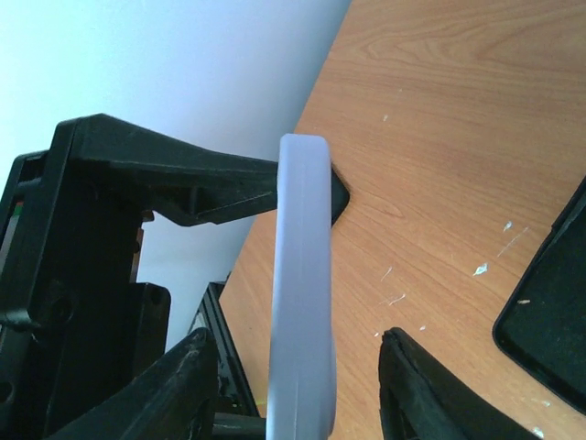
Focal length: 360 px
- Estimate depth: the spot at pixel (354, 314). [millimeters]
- Somewhere near 380 millimeters.
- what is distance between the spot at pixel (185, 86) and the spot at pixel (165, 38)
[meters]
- Around 0.078 meters, point to point.
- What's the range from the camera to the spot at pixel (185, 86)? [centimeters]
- Estimated at 61.1 centimeters.
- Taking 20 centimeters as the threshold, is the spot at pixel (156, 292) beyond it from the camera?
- no
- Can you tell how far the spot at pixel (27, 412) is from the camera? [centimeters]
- It's about 10.4 centimeters away.
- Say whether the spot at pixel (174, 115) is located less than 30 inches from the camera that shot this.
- yes
